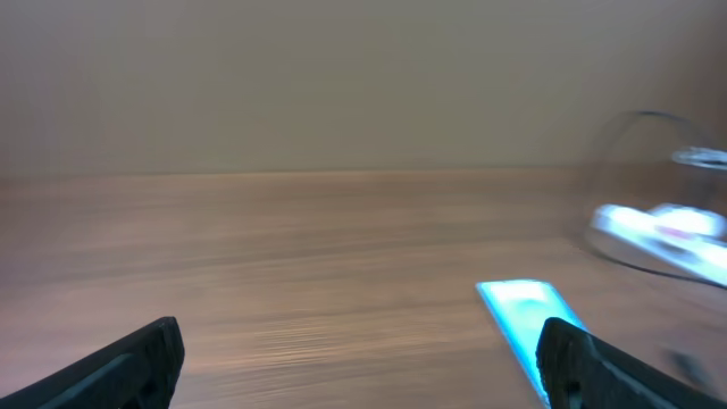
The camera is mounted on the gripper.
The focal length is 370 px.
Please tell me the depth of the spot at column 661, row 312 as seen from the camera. 0.368 meters
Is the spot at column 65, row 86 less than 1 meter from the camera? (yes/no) yes
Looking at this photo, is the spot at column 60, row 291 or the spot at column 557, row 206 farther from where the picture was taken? the spot at column 557, row 206
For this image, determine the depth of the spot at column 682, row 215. 0.429 meters
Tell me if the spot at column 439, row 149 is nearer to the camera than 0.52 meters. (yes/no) no
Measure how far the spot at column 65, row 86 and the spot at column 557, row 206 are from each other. 0.741 meters
